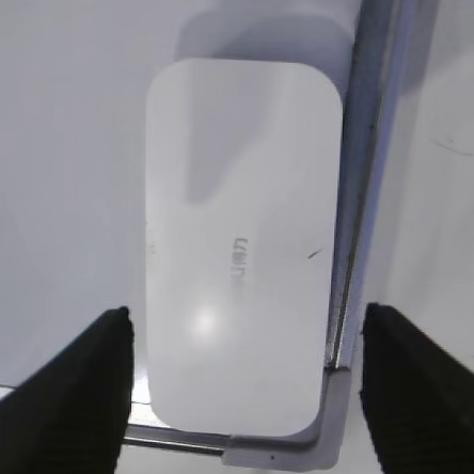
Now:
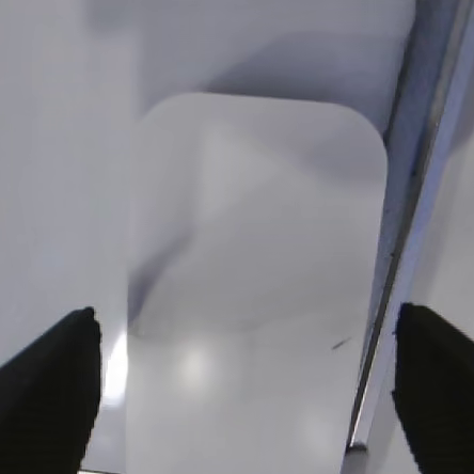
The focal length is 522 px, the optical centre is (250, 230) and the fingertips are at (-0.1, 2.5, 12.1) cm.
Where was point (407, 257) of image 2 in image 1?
[370, 201]
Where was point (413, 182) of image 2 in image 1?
[371, 134]
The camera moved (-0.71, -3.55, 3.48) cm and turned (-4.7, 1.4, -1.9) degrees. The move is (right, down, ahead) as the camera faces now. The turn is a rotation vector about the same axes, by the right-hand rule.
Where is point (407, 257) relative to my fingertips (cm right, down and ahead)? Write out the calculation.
In image 1: (370, 201)
Lens distortion: small
With the camera's turn undone = (370, 201) rotated by (4.7, -1.4, 1.9) degrees = (359, 162)
Shift in y = 162 - 257 = -95 px
Pixels from centre = 162 - 230 = -68 px
Depth = (focal length × move down - pixels from centre × move ahead) / shift = (522 × (-3.55) - (-68) × 3.48) / (-95) = (-1853.1 - (-236.64)) / (-95) = -1616.46 / (-95) = 17.0 cm
Right of the camera = (x - centre x) × depth / focal length = (407 - 250) × 17.0 / 522 = 5.1 cm
Down from the camera = (y - centre y) × depth / focal length = (257 - 230) × 17.0 / 522 = 0.9 cm
From the fingertips = (right, down, depth) - fingertips = (5.1, 0.9, 17.0) - (-0.1, 2.5, 12.1) = (5.2, -1.6, 4.9) cm
Between the fingers? no
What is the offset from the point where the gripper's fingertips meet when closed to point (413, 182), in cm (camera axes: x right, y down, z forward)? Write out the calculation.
In image 1: (371, 134)
Lens distortion: small
With the camera's turn undone = (371, 134) rotated by (4.7, -1.4, 1.9) degrees = (364, 94)
Shift in y = 94 - 182 = -88 px
Pixels from centre = 94 - 230 = -136 px
Depth = (focal length × move down - pixels from centre × move ahead) / shift = (522 × (-3.55) - (-136) × 3.48) / (-88) = (-1853.1 - (-473.28)) / (-88) = -1379.82 / (-88) = 15.7 cm
Right of the camera = (x - centre x) × depth / focal length = (413 - 250) × 15.7 / 522 = 4.9 cm
Down from the camera = (y - centre y) × depth / focal length = (182 - 230) × 15.7 / 522 = -1.4 cm
From the fingertips = (right, down, depth) - fingertips = (4.9, -1.4, 15.7) - (-0.1, 2.5, 12.1) = (5.0, -3.9, 3.6) cm
Between the fingers? no
